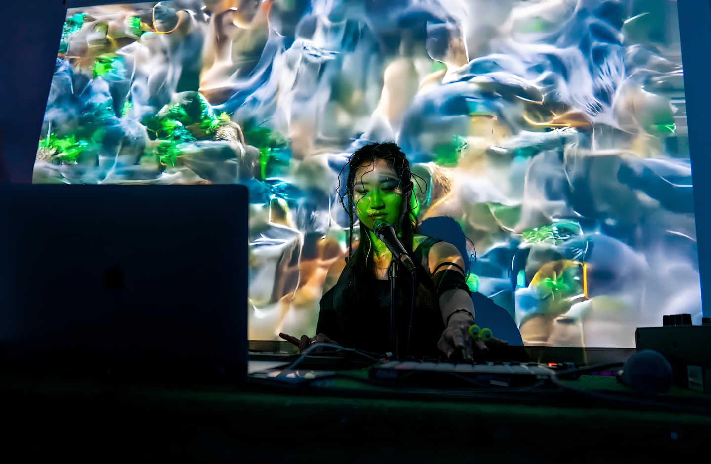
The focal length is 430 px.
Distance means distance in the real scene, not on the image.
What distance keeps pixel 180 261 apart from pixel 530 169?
2.31 metres

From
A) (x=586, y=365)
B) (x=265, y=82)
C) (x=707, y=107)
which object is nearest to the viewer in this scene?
(x=586, y=365)

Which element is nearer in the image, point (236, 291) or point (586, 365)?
point (236, 291)

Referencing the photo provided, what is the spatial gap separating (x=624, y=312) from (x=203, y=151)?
8.78 feet

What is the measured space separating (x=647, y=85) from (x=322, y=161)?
1.90 meters

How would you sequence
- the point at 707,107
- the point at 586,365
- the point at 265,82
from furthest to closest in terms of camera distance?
1. the point at 265,82
2. the point at 707,107
3. the point at 586,365

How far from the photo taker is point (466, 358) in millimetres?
842

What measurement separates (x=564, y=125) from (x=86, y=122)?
3117 mm

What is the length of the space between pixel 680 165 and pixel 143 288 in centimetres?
273

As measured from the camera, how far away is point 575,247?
239 cm

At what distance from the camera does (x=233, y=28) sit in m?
2.92

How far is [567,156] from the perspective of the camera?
2.46 metres

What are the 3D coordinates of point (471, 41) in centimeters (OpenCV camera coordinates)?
(71, -116, 264)

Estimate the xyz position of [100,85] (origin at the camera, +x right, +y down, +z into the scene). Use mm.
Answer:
(-1783, -1026, 3031)

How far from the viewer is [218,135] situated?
285 cm

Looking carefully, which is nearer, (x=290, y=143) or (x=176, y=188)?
(x=176, y=188)

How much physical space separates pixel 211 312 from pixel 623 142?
2.56m

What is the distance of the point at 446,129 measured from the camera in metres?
2.59

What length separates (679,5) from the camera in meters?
2.42

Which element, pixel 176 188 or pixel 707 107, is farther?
pixel 707 107

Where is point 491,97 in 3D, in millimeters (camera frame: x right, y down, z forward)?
(809, -797, 2574)

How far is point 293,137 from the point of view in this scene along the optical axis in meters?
2.77

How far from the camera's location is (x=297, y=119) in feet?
9.13
